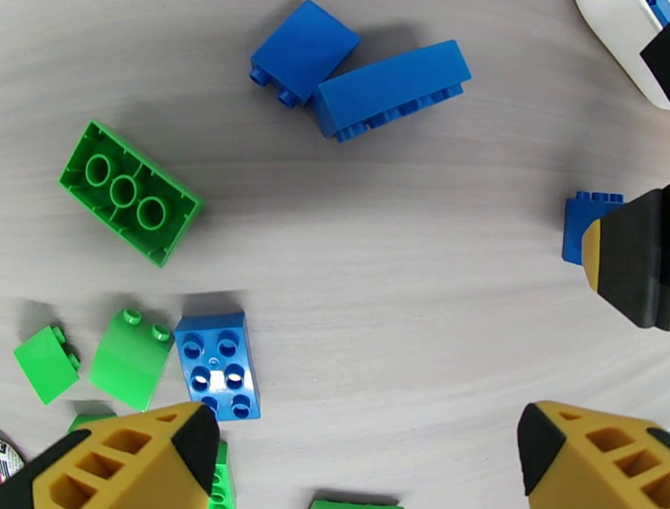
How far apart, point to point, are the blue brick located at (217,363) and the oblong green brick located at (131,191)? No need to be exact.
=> 82 mm.
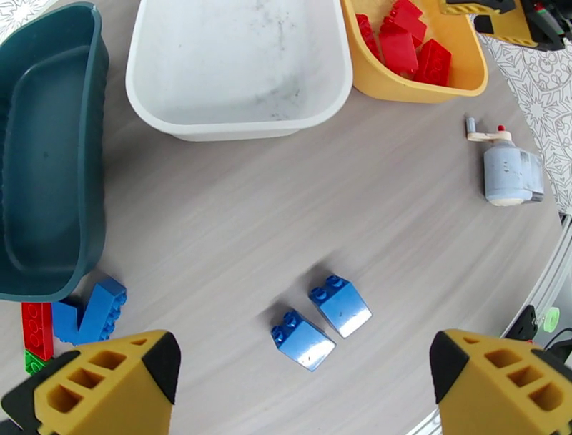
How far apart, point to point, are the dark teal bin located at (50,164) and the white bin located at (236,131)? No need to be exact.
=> 186 mm.
